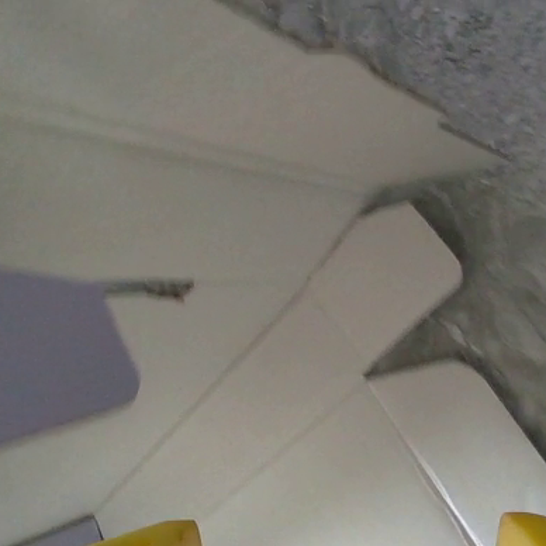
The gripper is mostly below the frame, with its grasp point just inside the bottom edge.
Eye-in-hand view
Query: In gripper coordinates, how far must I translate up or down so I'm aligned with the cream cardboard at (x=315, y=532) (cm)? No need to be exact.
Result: down by 8cm
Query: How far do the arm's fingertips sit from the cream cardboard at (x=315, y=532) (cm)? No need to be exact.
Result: 12cm
